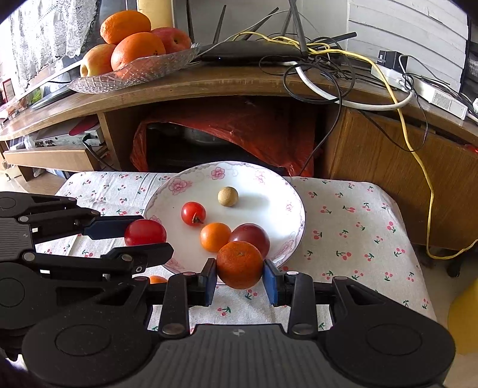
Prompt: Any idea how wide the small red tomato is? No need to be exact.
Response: 30 mm

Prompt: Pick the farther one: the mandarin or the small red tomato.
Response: The small red tomato

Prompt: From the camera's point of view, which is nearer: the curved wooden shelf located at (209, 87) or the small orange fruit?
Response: The small orange fruit

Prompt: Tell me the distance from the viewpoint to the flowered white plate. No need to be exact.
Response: 289 mm

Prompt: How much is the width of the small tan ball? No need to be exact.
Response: 26 mm

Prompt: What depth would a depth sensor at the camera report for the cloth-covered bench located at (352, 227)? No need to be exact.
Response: 257 mm

